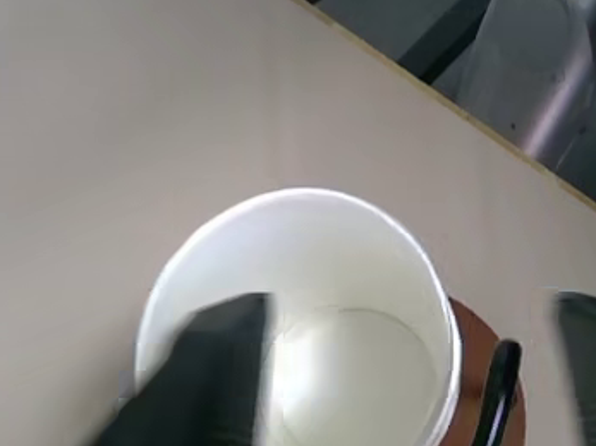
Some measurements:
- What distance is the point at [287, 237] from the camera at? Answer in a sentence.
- I'd say 18.8 centimetres.
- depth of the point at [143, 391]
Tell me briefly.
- Approximately 7.7 centimetres.
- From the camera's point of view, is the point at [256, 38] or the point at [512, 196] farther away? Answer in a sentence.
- The point at [256, 38] is further.
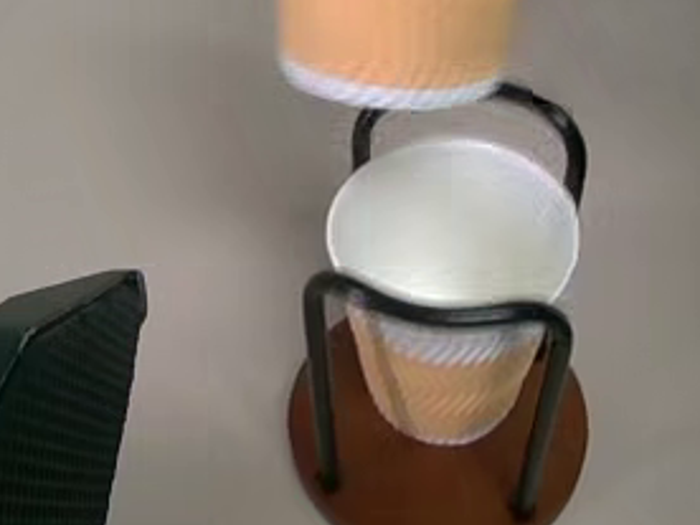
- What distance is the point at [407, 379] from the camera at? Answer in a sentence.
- I'd say 29.8 centimetres.
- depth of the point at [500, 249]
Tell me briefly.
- Approximately 30.0 centimetres.
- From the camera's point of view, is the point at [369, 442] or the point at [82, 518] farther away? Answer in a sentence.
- The point at [369, 442] is further.
